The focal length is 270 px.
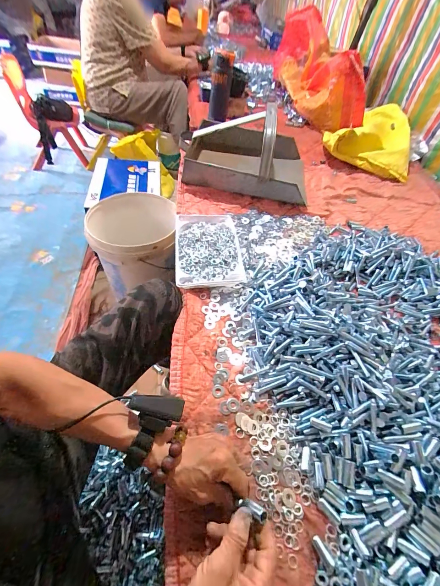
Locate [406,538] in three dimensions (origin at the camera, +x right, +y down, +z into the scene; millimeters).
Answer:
(238, 314, 343)

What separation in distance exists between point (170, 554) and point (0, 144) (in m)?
1.901

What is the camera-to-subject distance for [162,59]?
1.047m

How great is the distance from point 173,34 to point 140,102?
0.984 ft

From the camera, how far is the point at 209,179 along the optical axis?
30.73 inches

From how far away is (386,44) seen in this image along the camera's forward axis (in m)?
1.211

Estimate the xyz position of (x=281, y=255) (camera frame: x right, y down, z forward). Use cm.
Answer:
(14.6, -8.9, 63.4)

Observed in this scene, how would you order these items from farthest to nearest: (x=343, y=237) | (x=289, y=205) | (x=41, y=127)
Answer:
1. (x=41, y=127)
2. (x=289, y=205)
3. (x=343, y=237)

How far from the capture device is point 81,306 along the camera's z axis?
1.082 metres

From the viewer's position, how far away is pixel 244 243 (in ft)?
2.224

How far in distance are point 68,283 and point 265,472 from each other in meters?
1.086

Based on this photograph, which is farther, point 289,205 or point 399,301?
point 289,205

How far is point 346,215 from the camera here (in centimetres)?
79.2

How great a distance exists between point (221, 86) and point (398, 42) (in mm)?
853

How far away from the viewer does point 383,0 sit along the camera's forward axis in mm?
1174

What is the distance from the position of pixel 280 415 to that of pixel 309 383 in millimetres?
72

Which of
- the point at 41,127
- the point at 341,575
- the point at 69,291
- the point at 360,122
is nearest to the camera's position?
the point at 341,575

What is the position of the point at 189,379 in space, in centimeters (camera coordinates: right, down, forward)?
(-5.3, 15.2, 47.0)

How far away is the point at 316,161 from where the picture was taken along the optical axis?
96.8 cm

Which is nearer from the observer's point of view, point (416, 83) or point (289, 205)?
point (289, 205)

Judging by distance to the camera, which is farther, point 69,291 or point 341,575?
point 69,291

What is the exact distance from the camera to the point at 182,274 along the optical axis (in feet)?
1.936

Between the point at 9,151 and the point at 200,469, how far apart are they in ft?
5.901
